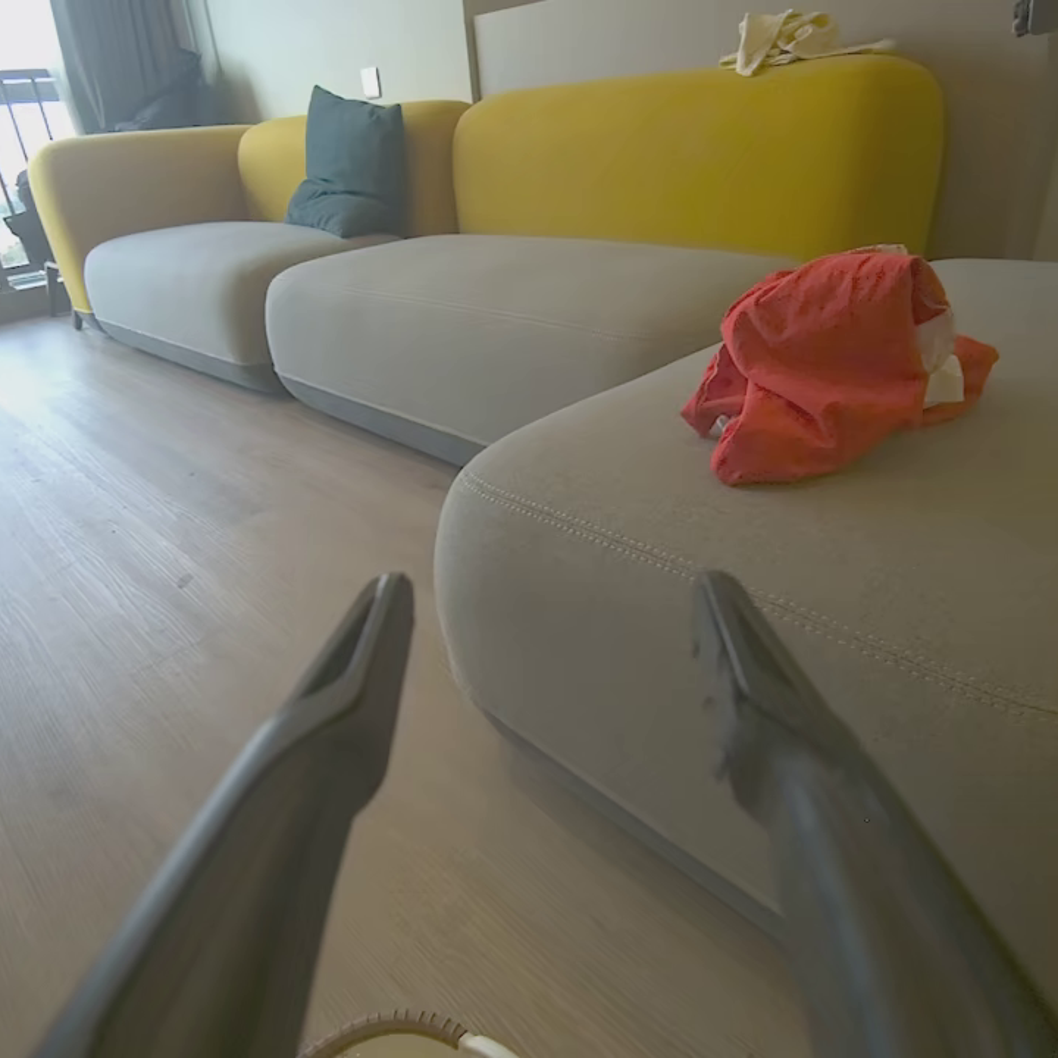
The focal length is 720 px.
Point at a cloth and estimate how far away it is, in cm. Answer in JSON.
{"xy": [848, 365], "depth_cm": 49.7}
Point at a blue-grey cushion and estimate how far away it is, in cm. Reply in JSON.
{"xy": [351, 193], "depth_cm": 184.5}
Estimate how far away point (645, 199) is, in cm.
144.2
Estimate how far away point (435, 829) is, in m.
0.693
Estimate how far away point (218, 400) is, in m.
1.812
